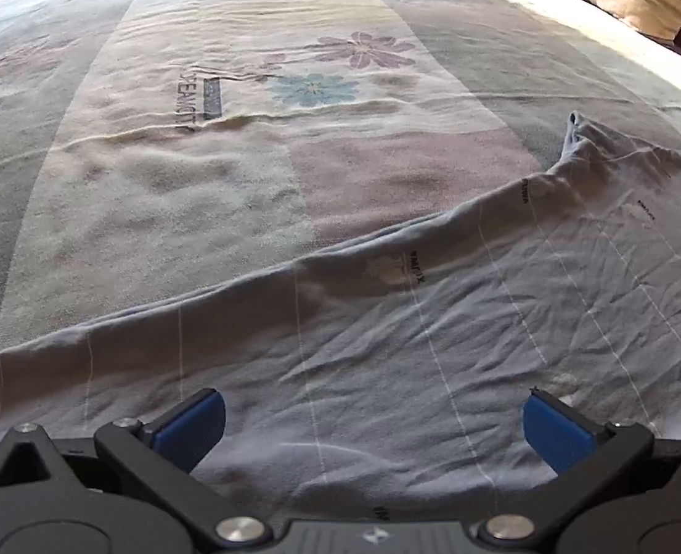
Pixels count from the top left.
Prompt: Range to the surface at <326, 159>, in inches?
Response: 11.1 in

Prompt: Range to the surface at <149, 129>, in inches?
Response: 11.6 in

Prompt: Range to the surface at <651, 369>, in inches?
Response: 7.3 in

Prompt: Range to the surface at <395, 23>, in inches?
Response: 18.8 in

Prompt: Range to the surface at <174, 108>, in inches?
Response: 12.5 in

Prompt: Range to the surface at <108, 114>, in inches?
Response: 12.2 in

